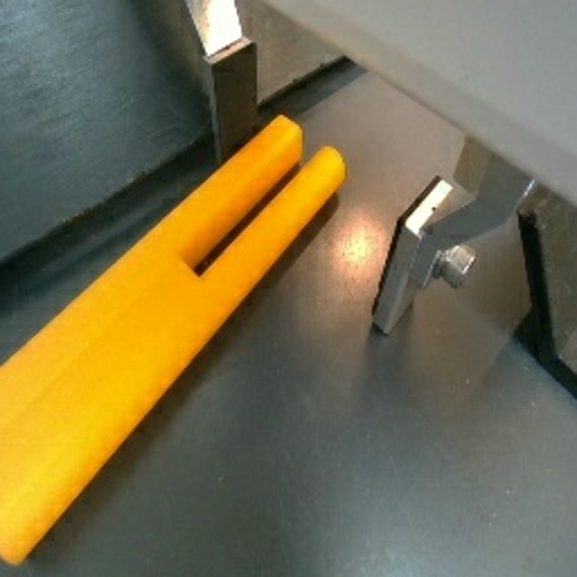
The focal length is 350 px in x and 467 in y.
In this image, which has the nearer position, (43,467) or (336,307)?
(43,467)

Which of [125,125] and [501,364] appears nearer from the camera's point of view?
[501,364]

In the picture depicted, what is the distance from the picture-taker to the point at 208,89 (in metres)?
0.139

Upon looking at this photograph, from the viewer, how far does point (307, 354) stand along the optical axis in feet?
0.411

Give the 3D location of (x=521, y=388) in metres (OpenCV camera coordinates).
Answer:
(0.082, 0.025, 0.120)

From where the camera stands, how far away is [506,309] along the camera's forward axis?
5.31 inches

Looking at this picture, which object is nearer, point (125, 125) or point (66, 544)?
point (66, 544)

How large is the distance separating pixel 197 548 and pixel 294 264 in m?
0.083

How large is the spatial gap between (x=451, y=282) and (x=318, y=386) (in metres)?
0.049

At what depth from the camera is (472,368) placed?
4.85 inches

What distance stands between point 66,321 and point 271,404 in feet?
0.227

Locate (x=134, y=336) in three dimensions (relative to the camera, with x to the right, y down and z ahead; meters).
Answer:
(-0.047, 0.011, 0.111)

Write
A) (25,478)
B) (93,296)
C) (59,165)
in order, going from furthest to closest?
(59,165)
(93,296)
(25,478)

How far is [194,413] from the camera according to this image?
115 mm

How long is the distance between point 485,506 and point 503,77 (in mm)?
91

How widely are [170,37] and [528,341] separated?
6.95 inches

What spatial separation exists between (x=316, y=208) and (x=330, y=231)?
0.035ft

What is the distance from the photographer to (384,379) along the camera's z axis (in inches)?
4.77

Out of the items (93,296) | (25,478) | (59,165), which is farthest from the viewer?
(59,165)

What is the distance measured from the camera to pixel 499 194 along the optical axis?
0.269 ft

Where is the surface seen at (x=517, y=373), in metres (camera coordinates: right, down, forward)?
(0.082, 0.022, 0.122)

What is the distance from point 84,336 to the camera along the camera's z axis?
0.361 feet

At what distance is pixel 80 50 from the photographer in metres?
0.144
